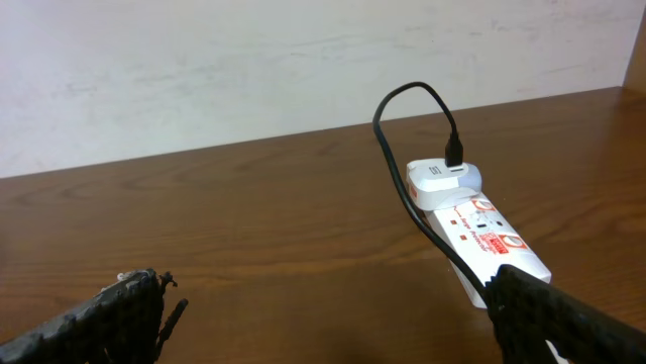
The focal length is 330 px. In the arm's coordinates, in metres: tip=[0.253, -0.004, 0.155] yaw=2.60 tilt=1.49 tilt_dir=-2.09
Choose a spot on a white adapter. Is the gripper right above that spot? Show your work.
White adapter: at (442, 186)
Spot straight below the gripper: below the image
Offset right in the image ≈ 0.103 m
Offset up in the image ≈ 0.216 m
Image right, in the arm's axes = (cos(yaw), sin(yaw)) = (cos(2.60), sin(2.60)) = (-0.857, 0.516)
Image up, in the arm's axes = (-sin(yaw), cos(yaw)) = (-0.516, -0.857)
Move = offset right * image right + offset up * image up = 0.103 * (-0.857, 0.516) + 0.216 * (-0.516, -0.857) = (-0.200, -0.132) m
Goal = tip + move = (0.253, -0.004) + (-0.200, -0.132) = (0.053, -0.136) m
Length of the move = sqrt((-0.200)^2 + (-0.132)^2) = 0.240 m
Lined up (within 0.02 m)? 0.240 >= 0.02, so no
